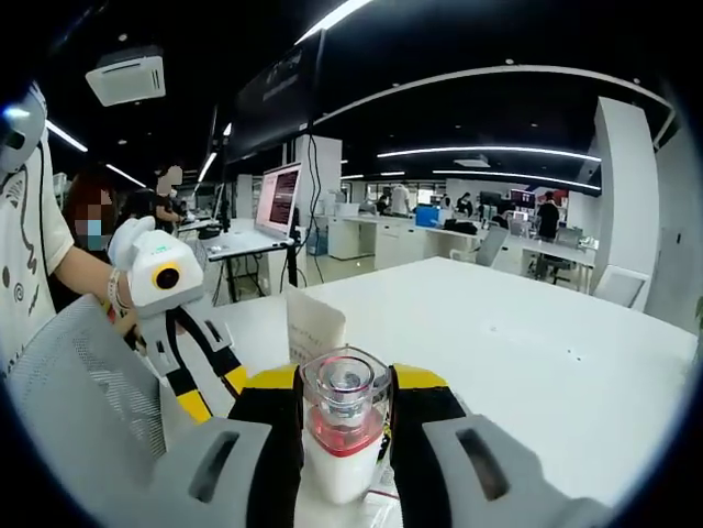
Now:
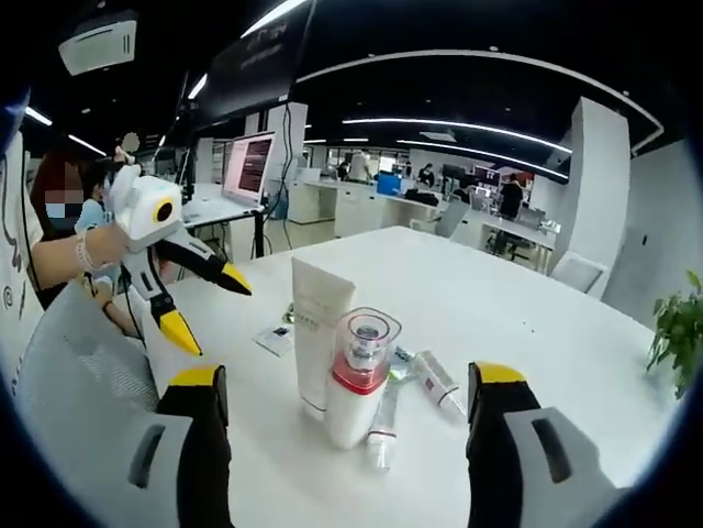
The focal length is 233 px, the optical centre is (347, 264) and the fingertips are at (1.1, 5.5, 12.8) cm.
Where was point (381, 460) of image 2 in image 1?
[377, 522]
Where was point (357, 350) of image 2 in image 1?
[332, 405]
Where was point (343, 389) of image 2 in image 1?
[322, 450]
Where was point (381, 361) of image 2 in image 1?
[368, 414]
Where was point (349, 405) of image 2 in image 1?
[334, 465]
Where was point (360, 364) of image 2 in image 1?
[340, 420]
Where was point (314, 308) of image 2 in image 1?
[306, 342]
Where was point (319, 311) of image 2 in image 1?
[310, 345]
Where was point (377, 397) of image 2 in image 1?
[371, 454]
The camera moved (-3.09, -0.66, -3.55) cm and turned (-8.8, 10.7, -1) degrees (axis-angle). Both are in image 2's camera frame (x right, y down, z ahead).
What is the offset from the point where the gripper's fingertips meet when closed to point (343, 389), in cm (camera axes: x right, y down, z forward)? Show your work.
In image 1: (322, 450)
Lens distortion: large, but it has little effect on this depth
Corrected for the turn = (322, 450) rotated by (8.8, -10.7, 1) degrees = (279, 402)
Shift in x = 279 - 343 = -64 px
Pixels from centre = 279 - 347 = -68 px
Depth = (focal length × move right - pixels from centre × move ahead) / shift = (233 × (-3.09) - (-68) × (-3.55)) / (-64) = (-719.97 - 241.4) / (-64) = -961.37 / (-64) = 15.0 cm
Right of the camera ≈ -0.3 cm
Down from the camera ≈ 9.0 cm
From the fingertips = (right, down, depth) - fingertips = (-0.3, 9.0, 15.0) - (1.1, 5.5, 12.8) = (-1.4, 3.5, 2.2) cm
Between the fingers? no
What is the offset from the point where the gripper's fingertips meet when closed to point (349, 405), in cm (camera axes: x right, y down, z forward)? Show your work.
In image 1: (334, 465)
Lens distortion: large, but it has little effect on this depth
Corrected for the turn = (334, 465) rotated by (8.8, -10.7, 1) degrees = (290, 413)
Shift in x = 290 - 349 = -59 px
Pixels from centre = 290 - 347 = -57 px
Depth = (focal length × move right - pixels from centre × move ahead) / shift = (233 × (-3.09) - (-57) × (-3.55)) / (-59) = (-719.97 - 202.35) / (-59) = -922.32 / (-59) = 15.6 cm
Right of the camera ≈ 0.2 cm
Down from the camera ≈ 10.8 cm
From the fingertips = (right, down, depth) - fingertips = (0.2, 10.8, 15.6) - (1.1, 5.5, 12.8) = (-0.9, 5.3, 2.8) cm
Between the fingers? no
